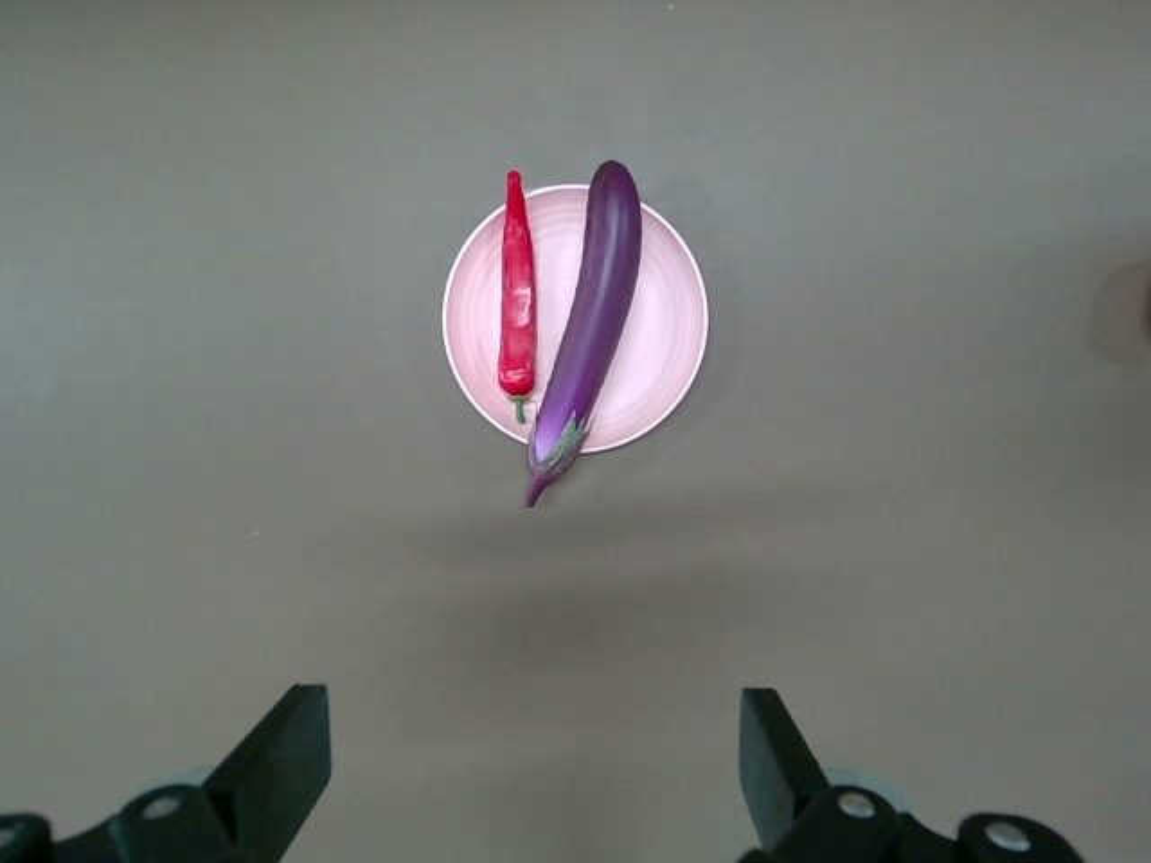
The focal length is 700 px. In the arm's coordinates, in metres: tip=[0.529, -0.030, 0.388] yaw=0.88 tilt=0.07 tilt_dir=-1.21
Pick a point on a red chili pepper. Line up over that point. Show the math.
Red chili pepper: at (517, 310)
Going straight down, the gripper lands at: (585, 447)
Gap right in the picture ~ -0.048 m
Gap up in the picture ~ 0.104 m
Picture right, in the arm's axes = (cos(yaw), sin(yaw)) = (cos(0.88), sin(0.88)) = (0.637, 0.771)
Picture up, in the arm's axes = (-sin(yaw), cos(yaw)) = (-0.771, 0.637)
Move = gap right * picture right + gap up * picture up = -0.048 * (0.637, 0.771) + 0.104 * (-0.771, 0.637) = (-0.111, 0.029) m
New position = tip + move = (0.529, -0.030) + (-0.111, 0.029) = (0.418, -0.001) m
Distance to move = sqrt((-0.111)**2 + 0.029**2) = 0.115 m
Lined up before moving (within 0.02 m)? 0.115 >= 0.02, so no
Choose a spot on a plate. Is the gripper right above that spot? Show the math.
Plate: at (657, 360)
Going straight down, the gripper lands at: (585, 447)
Gap right in the picture ~ 0.055 m
Gap up in the picture ~ 0.065 m
Picture right, in the arm's axes = (cos(yaw), sin(yaw)) = (cos(0.88), sin(0.88)) = (0.637, 0.771)
Picture up, in the arm's axes = (-sin(yaw), cos(yaw)) = (-0.771, 0.637)
Move = gap right * picture right + gap up * picture up = 0.055 * (0.637, 0.771) + 0.065 * (-0.771, 0.637) = (-0.015, 0.084) m
New position = tip + move = (0.529, -0.030) + (-0.015, 0.084) = (0.514, 0.054) m
Distance to move = sqrt((-0.015)**2 + 0.084**2) = 0.085 m
Lined up (within 0.02 m)? 0.085 >= 0.02, so no
